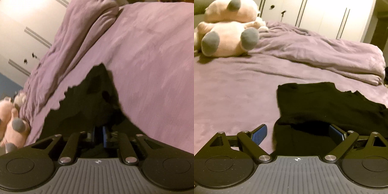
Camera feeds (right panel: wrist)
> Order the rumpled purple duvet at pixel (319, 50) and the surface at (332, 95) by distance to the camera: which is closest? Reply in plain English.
For the rumpled purple duvet at pixel (319, 50) versus the surface at (332, 95), closer to the camera is the surface at (332, 95).
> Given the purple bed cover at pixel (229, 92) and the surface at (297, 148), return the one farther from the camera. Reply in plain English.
Of the purple bed cover at pixel (229, 92) and the surface at (297, 148), the one with the larger depth is the purple bed cover at pixel (229, 92).
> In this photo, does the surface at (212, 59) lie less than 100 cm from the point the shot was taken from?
Yes.
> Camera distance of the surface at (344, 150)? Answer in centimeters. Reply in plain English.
The depth of the surface at (344, 150) is 6.5 cm.
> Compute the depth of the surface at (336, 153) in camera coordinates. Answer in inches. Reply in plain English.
The surface at (336, 153) lies at roughly 2.5 in from the camera.
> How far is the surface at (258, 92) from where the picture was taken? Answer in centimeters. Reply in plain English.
Looking through the camera, the surface at (258, 92) is about 30.6 cm away.
